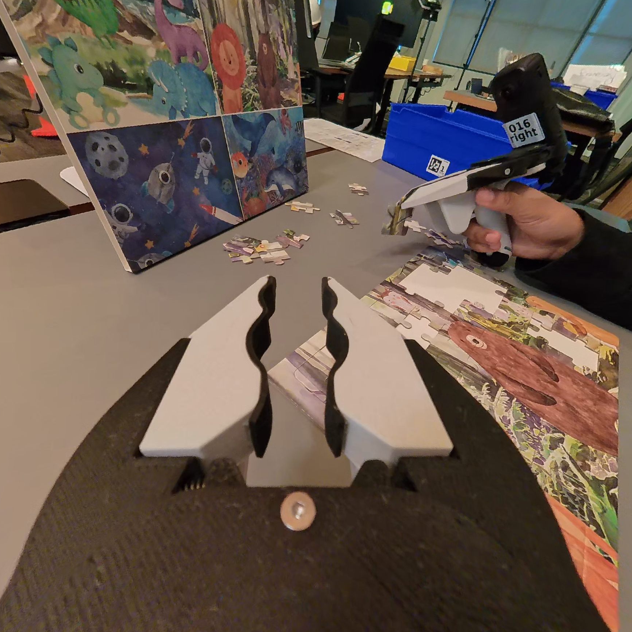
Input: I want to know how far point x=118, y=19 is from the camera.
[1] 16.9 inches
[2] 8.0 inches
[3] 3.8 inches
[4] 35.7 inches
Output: 2
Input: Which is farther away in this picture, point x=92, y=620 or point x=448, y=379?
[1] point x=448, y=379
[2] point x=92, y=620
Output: 1
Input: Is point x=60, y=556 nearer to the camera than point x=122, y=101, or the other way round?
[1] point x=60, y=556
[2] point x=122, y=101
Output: 1
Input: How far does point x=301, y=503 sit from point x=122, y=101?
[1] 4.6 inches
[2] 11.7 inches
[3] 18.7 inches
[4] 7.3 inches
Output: 2
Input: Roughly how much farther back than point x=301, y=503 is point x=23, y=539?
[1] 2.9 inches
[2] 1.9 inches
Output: 1
